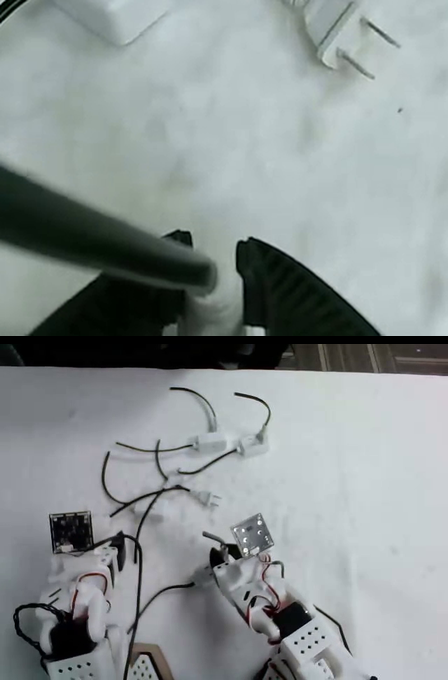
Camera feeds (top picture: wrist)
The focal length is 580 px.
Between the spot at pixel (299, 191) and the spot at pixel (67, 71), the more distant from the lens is the spot at pixel (67, 71).
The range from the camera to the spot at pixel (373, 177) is 18 centimetres.
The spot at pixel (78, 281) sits 18 centimetres from the camera.
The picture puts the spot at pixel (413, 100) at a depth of 19 centimetres.
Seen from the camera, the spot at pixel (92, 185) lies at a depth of 19 centimetres.
